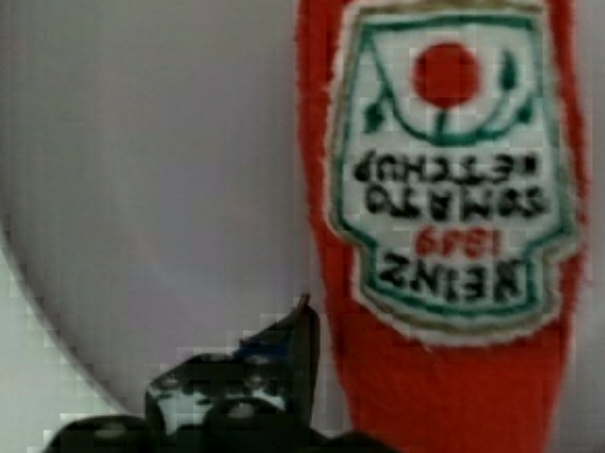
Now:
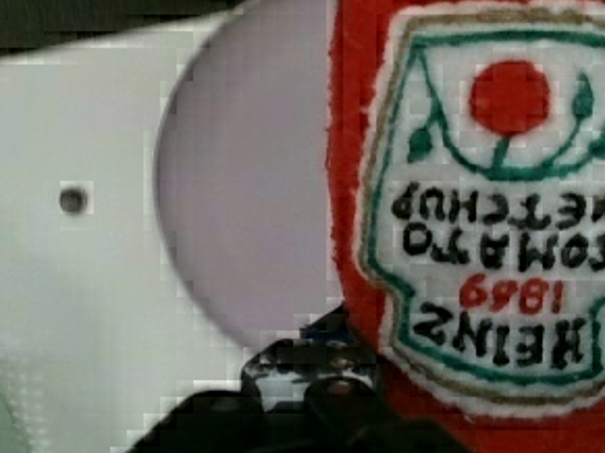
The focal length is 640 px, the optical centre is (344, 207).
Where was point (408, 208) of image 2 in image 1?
moved
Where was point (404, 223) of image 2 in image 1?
moved
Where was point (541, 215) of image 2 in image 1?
moved
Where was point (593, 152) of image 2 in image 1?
moved
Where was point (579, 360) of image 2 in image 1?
moved
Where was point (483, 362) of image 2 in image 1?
moved
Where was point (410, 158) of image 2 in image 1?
moved
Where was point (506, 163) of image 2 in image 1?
moved
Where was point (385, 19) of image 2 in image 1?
moved
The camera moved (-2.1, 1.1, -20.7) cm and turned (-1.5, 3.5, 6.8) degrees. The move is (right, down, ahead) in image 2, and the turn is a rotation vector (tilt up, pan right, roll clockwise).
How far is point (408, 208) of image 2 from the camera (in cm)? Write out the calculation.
In image 1: it moved, so can't triangulate
Depth by eye ≈ 13.0 cm
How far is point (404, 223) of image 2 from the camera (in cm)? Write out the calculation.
In image 1: it moved, so can't triangulate
Depth by eye ≈ 13.0 cm
